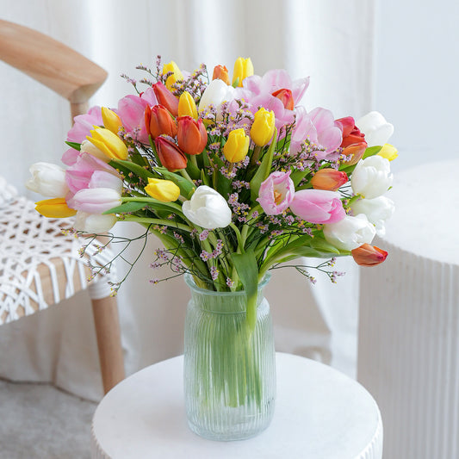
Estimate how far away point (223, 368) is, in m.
1.636
